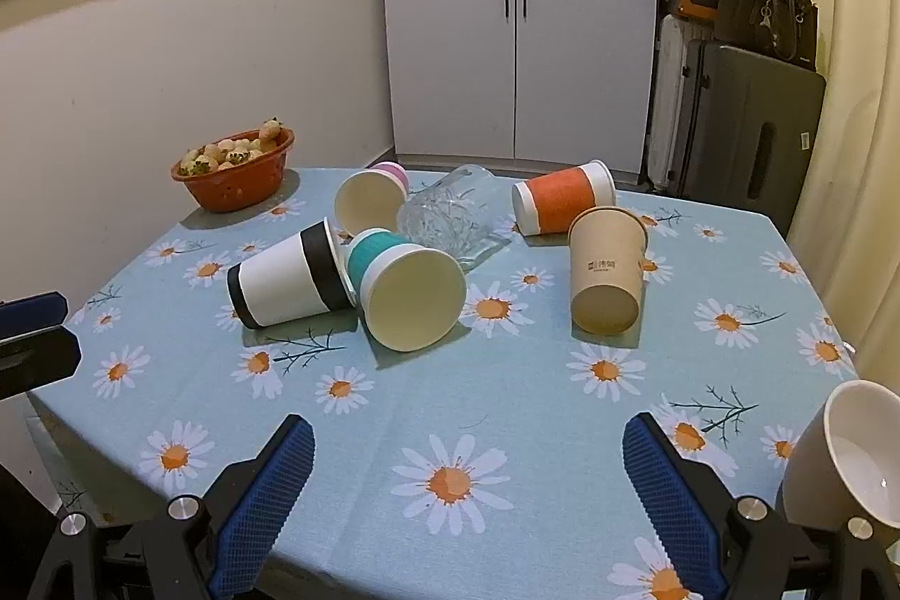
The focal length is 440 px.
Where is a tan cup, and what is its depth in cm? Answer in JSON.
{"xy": [605, 237], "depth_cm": 31.7}
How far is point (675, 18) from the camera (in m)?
1.053
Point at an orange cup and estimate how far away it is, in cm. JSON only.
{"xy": [547, 205], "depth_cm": 40.0}
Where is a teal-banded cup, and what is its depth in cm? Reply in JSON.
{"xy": [409, 287], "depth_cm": 28.6}
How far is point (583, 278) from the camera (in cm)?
30.0
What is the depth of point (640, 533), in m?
0.195
